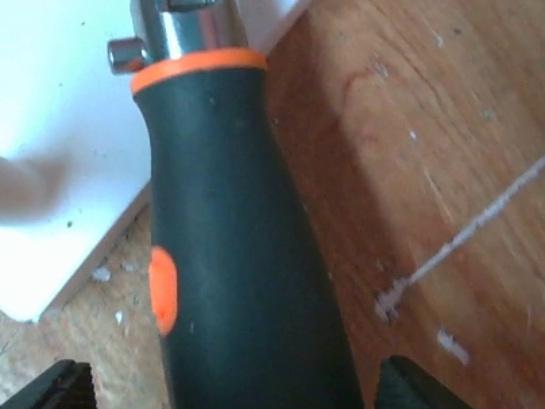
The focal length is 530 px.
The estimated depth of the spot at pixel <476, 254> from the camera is 133 mm.
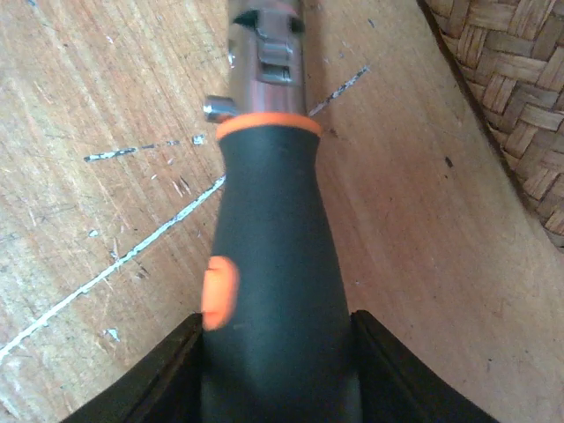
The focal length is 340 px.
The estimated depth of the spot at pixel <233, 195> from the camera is 80 mm.
